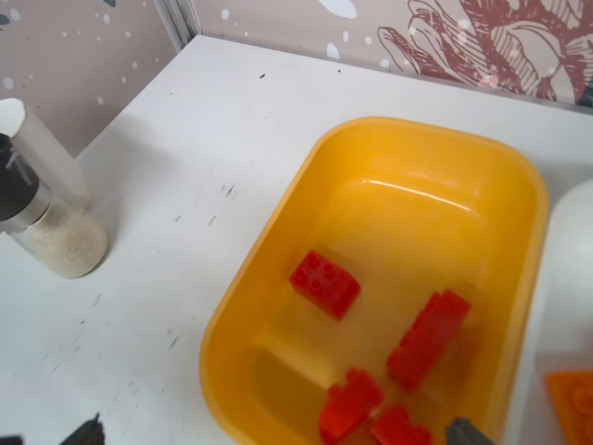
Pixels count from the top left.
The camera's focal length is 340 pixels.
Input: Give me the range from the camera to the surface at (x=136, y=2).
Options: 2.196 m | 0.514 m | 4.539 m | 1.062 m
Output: 0.514 m
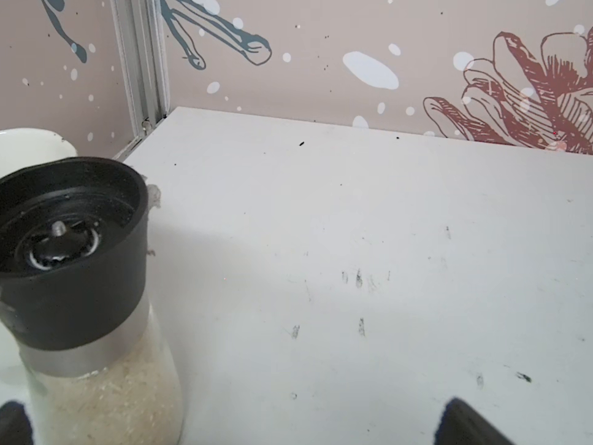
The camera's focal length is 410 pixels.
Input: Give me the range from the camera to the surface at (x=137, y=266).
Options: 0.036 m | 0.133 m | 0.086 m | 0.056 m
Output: 0.133 m
